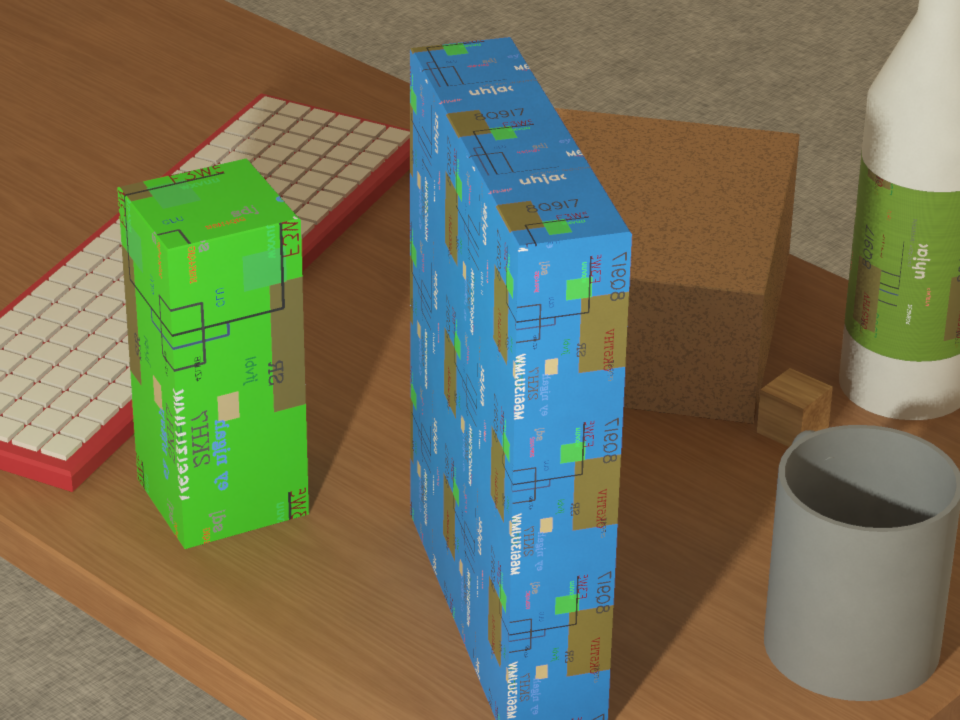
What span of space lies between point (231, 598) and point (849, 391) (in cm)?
39.2

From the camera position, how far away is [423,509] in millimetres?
1444

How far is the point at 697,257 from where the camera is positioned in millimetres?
1541

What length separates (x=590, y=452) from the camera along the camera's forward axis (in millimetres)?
1240

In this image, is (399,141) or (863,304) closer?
(863,304)

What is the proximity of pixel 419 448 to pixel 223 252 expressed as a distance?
154 mm

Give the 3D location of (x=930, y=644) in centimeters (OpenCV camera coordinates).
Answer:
(22.3, 14.1, 135.6)

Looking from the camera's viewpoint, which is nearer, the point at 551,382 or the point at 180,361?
the point at 551,382

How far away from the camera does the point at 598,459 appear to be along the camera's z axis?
124.4 cm

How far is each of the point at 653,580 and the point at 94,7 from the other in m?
0.77

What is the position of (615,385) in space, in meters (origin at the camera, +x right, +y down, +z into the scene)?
(0.061, 0.011, 1.223)

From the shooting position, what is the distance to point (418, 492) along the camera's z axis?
1.45 metres

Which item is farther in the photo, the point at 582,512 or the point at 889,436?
the point at 889,436

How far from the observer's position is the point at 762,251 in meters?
1.55

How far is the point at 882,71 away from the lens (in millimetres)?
1487

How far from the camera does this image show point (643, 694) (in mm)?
1359

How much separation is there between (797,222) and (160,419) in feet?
6.30

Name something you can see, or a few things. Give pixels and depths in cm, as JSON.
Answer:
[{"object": "block", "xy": [793, 406], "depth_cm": 152.4}]
